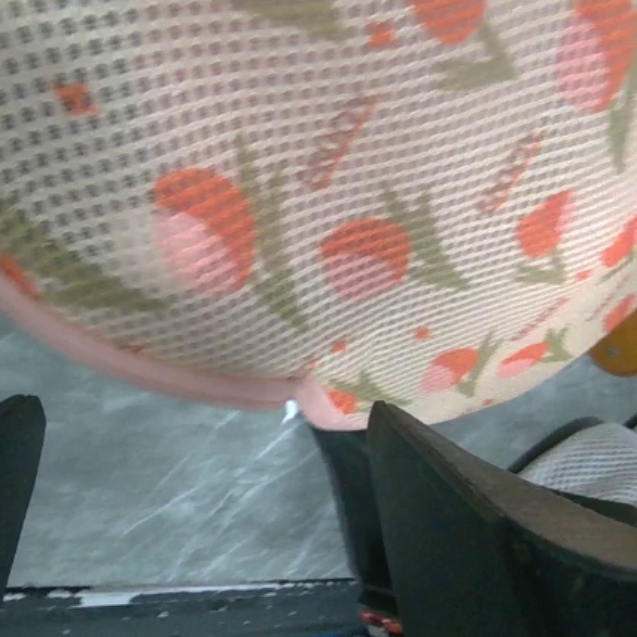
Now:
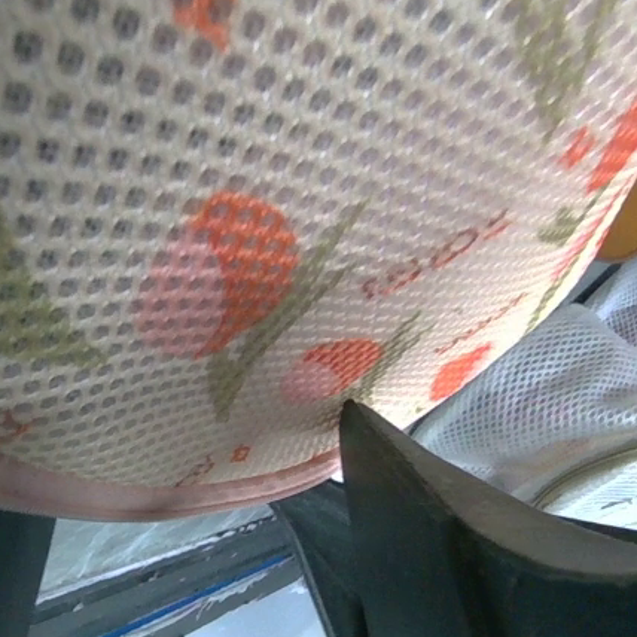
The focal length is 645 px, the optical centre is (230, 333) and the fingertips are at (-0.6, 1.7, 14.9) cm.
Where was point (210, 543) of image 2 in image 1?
[272, 590]
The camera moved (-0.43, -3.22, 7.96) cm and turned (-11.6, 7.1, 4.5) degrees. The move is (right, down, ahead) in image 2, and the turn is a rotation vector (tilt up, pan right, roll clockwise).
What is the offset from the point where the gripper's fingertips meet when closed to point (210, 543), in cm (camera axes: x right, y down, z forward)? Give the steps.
Match in image 1: (272, 590)
Lens distortion: small
Without the rotation = (272, 590) rotated by (11.6, -7.1, -4.5) degrees = (206, 447)
Shift in y = 447 - 543 = -96 px
Pixels from centre = 447 - 333 = 114 px
Depth = (focal length * move down - pixels from centre * move ahead) / shift = (645 * (-3.22) - 114 * 7.96) / (-96) = (-2076.9 - 907.44) / (-96) = -2984.34 / (-96) = 31.1 cm
Right of the camera = (x - centre x) * depth / focal length = (210 - 230) * 31.1 / 645 = -1.0 cm
Down from the camera = (y - centre y) * depth / focal length = (543 - 333) * 31.1 / 645 = 10.1 cm
From the fingertips = (right, down, depth) - fingertips = (-1.0, 10.1, 31.1) - (-0.6, 1.7, 14.9) = (-0.4, 8.4, 16.2) cm
Would closing now pinch that exact spot? no
